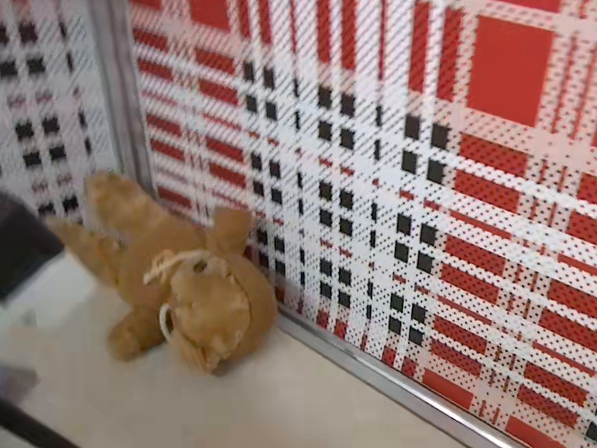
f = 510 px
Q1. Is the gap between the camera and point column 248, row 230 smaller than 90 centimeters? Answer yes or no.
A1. Yes.

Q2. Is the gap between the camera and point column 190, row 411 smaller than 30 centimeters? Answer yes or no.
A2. No.

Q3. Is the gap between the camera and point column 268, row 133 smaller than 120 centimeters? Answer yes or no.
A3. Yes.

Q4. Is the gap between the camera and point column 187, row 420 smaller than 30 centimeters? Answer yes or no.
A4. No.

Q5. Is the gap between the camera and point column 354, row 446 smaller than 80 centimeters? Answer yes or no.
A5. Yes.

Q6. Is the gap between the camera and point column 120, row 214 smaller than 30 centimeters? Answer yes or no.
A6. No.

